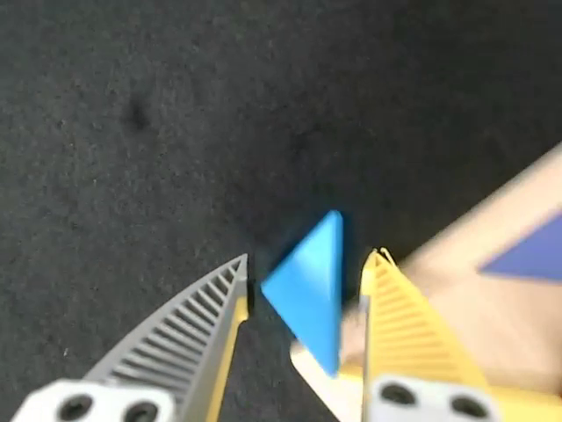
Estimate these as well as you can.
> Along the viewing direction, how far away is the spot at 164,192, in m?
0.123 m.
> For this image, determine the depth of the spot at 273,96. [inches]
4.5 in.
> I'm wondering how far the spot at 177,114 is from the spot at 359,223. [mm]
63 mm.
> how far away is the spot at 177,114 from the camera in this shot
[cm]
11.9 cm.
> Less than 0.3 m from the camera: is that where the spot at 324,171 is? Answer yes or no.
Yes.
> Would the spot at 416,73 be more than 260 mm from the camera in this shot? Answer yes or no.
No.
